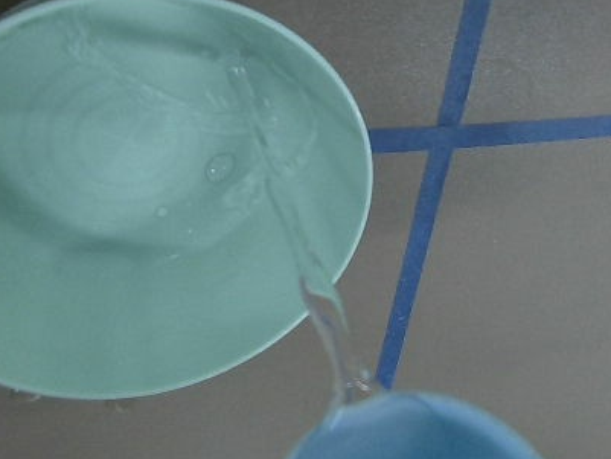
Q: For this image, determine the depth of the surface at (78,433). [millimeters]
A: 274 mm.
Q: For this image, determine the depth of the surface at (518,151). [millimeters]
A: 265 mm.
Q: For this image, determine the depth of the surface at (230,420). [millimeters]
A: 299 mm.
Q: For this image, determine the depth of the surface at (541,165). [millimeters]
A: 273 mm.
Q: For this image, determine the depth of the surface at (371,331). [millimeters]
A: 297 mm.
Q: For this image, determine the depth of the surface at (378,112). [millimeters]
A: 233 mm.
